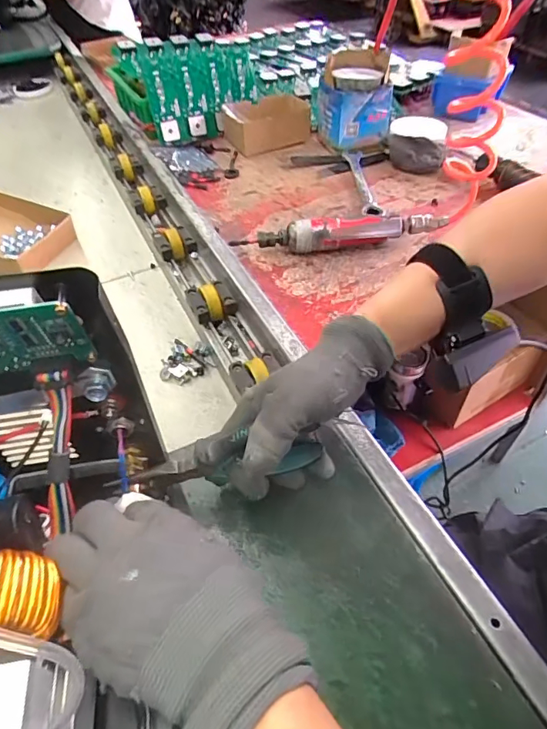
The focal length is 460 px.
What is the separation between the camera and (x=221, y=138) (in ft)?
2.78

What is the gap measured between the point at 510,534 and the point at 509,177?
0.51 meters

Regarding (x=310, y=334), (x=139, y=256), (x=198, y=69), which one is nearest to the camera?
(x=310, y=334)

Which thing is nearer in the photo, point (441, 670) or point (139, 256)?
point (441, 670)

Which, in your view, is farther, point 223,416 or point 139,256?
point 139,256

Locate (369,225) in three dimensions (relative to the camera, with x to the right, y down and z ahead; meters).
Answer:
(0.120, -0.174, 0.576)

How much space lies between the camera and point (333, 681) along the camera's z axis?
0.28m

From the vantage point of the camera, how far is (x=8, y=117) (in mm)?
1110

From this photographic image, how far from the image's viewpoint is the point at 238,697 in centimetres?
19.6

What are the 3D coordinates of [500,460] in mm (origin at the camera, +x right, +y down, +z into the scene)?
(604, 256, 1223)

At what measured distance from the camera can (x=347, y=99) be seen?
715 mm

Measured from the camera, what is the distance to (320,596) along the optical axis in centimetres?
31.4

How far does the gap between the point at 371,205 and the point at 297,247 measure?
0.506 feet

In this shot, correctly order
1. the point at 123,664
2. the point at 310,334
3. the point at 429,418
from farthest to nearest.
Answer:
the point at 429,418
the point at 310,334
the point at 123,664

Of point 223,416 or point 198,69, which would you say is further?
point 198,69

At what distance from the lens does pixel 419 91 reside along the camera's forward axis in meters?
0.89

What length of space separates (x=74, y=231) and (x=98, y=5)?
3.422 feet

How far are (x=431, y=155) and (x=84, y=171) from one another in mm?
668

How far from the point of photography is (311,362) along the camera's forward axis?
302 millimetres

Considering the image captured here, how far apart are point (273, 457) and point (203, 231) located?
432 mm

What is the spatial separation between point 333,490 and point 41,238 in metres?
0.63

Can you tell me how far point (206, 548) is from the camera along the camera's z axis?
0.806 feet

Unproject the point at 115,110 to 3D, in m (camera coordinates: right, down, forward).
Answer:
(-0.325, -0.524, 0.948)
